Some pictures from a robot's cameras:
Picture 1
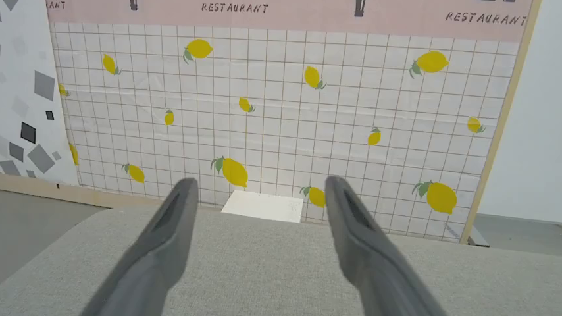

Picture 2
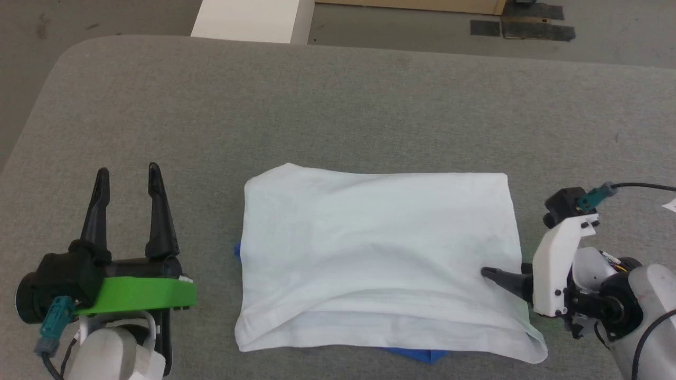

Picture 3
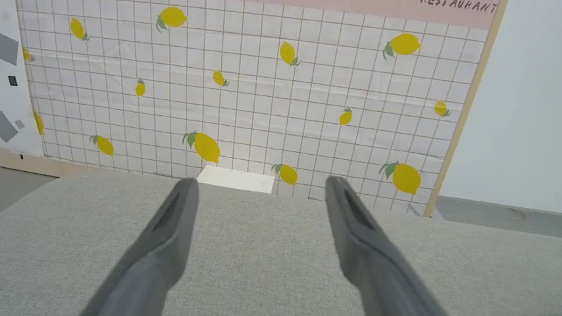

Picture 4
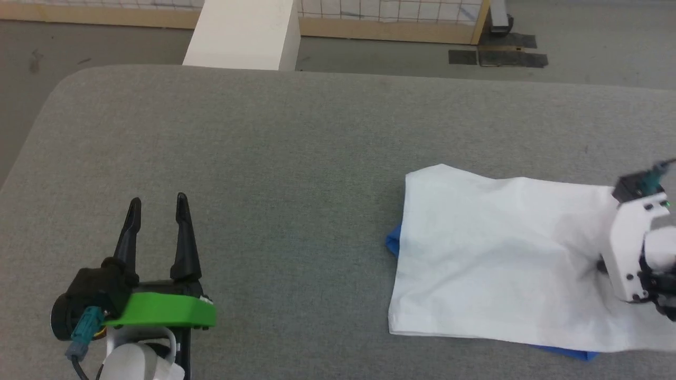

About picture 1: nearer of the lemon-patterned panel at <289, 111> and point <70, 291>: Point <70, 291>
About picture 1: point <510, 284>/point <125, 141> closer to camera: Point <510, 284>
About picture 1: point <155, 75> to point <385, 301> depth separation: 847 mm
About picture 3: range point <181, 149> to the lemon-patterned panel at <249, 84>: 307 mm
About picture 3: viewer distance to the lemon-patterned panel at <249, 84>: 914 mm
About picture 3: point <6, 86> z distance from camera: 971 mm
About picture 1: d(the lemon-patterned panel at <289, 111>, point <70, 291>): 711 mm
